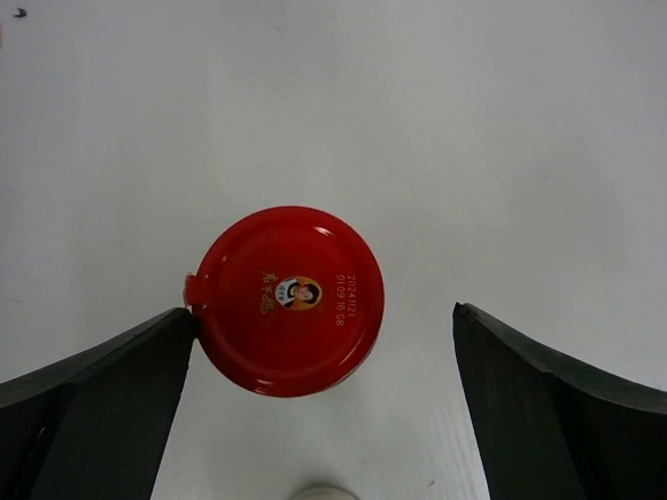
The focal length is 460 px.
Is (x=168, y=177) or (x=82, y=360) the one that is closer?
(x=82, y=360)

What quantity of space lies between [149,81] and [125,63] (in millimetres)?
26

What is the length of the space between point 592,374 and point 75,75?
38.0 cm

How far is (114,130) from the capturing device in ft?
1.057

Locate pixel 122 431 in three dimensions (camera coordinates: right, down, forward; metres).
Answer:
(-0.048, 0.042, 0.103)

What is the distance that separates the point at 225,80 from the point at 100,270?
0.519 ft

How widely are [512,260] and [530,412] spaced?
21.5 centimetres

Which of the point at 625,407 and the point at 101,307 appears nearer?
the point at 625,407

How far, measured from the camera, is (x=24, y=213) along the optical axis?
0.307 meters

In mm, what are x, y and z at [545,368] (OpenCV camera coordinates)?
(42, 24, 89)

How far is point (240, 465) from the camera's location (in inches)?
10.25

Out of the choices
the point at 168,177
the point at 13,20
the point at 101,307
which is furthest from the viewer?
the point at 13,20

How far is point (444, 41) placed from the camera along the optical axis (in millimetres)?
333

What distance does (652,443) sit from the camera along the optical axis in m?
0.052

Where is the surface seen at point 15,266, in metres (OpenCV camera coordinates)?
(-0.209, 0.011, 0.297)

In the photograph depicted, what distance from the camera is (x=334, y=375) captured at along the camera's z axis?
14.3 cm

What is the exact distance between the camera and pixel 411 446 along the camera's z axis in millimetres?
260

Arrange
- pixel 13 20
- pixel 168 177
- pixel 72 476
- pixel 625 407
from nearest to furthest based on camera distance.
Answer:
pixel 625 407 → pixel 72 476 → pixel 168 177 → pixel 13 20

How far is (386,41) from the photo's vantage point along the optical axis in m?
0.334

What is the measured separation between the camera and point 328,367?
0.469 feet

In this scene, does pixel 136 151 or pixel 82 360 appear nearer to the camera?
pixel 82 360

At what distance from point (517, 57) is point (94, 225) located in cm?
31.8

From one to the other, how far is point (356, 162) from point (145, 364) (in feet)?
0.728
